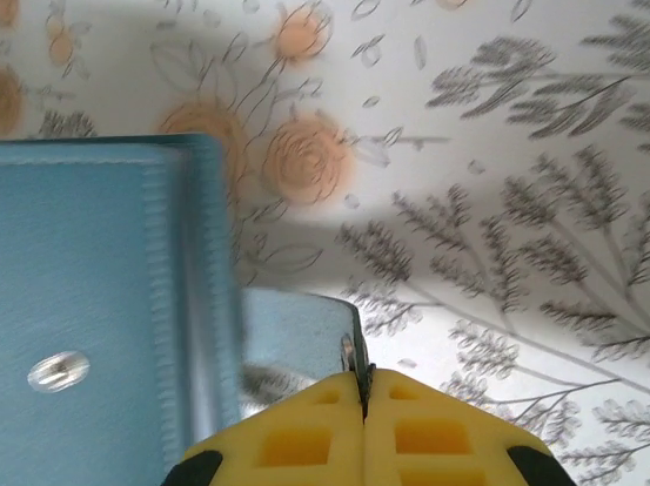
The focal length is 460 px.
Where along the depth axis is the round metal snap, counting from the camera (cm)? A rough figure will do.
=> 11
